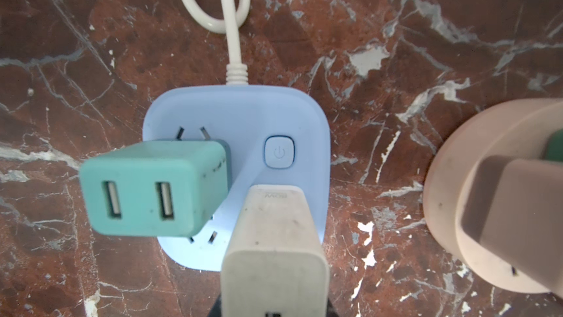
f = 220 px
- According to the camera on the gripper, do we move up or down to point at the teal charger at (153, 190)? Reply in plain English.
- Seen from the hand camera, aiming at the teal charger at (153, 190) calls for a shift up.
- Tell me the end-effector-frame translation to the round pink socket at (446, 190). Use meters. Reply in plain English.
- In gripper coordinates, the offset from the fingertips to the round pink socket at (446, 190) is 0.101 m right, 0.022 m up and 0.044 m forward.
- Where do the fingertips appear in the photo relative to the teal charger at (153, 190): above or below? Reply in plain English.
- In the photo, the fingertips are below the teal charger at (153, 190).
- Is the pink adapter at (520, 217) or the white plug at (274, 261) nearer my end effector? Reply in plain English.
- Of the pink adapter at (520, 217) and the white plug at (274, 261), the fingers are closer to the white plug.
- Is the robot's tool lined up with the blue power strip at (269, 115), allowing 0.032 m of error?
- No
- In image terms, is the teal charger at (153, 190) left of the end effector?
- Yes
